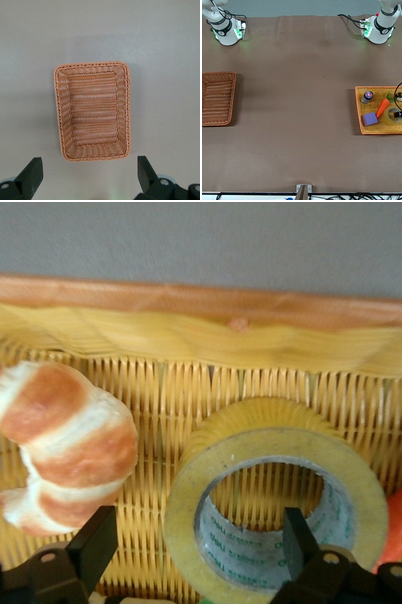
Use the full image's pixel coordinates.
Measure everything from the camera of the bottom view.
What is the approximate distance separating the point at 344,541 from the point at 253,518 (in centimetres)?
6.3

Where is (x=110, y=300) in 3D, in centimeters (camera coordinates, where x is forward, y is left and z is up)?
(12.6, 3.4, 3.9)

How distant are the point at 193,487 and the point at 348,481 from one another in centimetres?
7.3

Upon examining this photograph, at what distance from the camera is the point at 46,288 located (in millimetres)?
127

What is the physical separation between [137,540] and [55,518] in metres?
0.07

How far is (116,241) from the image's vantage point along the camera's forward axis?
177mm

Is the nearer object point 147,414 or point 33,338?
point 33,338

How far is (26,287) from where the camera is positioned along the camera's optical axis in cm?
12.8

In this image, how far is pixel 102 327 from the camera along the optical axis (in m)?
0.15

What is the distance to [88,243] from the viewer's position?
178 mm

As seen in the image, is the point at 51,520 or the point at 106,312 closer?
the point at 106,312

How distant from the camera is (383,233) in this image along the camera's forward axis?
16.2cm

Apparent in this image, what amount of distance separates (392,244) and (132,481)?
202 mm

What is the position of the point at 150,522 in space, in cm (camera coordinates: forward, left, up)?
(22.2, 3.4, -8.1)

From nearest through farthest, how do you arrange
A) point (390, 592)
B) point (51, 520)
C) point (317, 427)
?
point (390, 592), point (317, 427), point (51, 520)

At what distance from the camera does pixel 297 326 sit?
0.13m

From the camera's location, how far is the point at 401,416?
0.608 feet

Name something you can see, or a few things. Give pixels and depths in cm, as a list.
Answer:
- croissant [57,436]: 15.7 cm
- tape [196,538]: 16.6 cm
